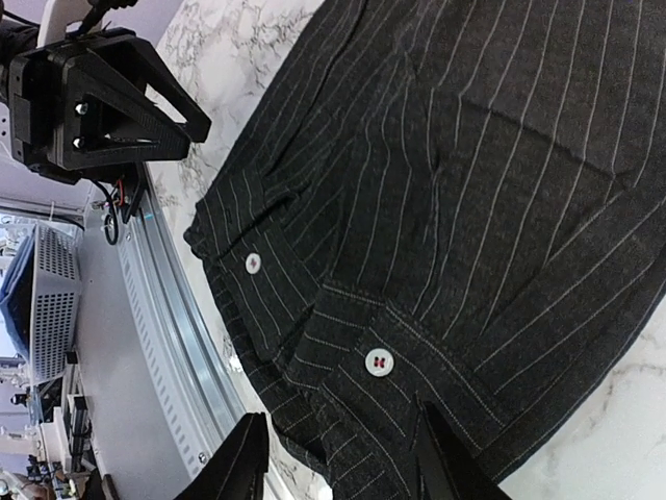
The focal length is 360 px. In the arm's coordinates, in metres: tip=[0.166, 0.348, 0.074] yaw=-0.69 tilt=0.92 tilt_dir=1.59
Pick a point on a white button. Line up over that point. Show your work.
White button: pixel (378, 360)
Going straight down, the gripper lands at: (407, 397)
Error right in the picture ≈ -0.011 m
Error up in the picture ≈ 0.014 m
Picture right, in the arm's axes = (cos(yaw), sin(yaw)) = (cos(-0.69), sin(-0.69)) = (0.771, -0.637)
Picture up, in the arm's axes = (-sin(yaw), cos(yaw)) = (0.637, 0.771)
Move = error right · picture right + error up · picture up = -0.011 · (0.771, -0.637) + 0.014 · (0.637, 0.771) = (0.000, 0.018) m
Target = tip + move = (0.166, 0.348) + (0.000, 0.018) = (0.166, 0.366) m
Distance to move = √(0.000² + 0.018²) = 0.018 m
Already lined up (within 0.02 m)? 0.018 < 0.02, so yes
